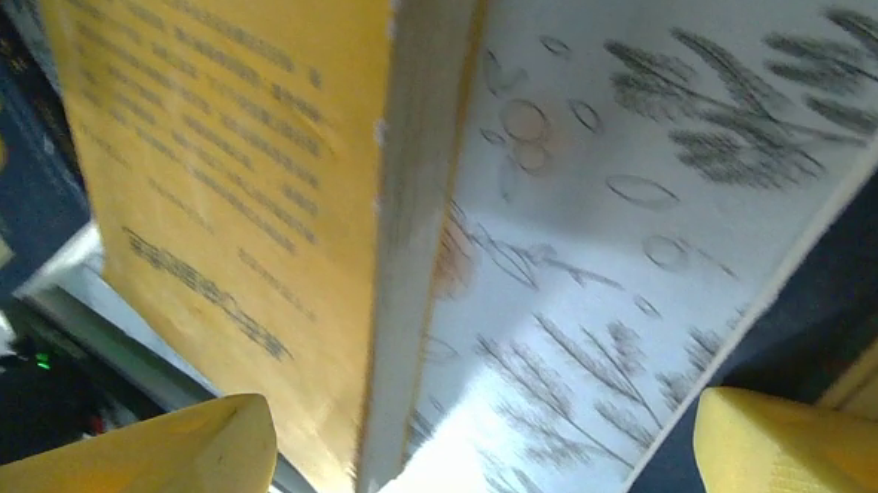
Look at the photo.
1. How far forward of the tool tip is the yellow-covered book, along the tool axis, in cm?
4.3 centimetres
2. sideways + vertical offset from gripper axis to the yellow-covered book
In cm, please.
4.1 centimetres to the left, 5.9 centimetres up
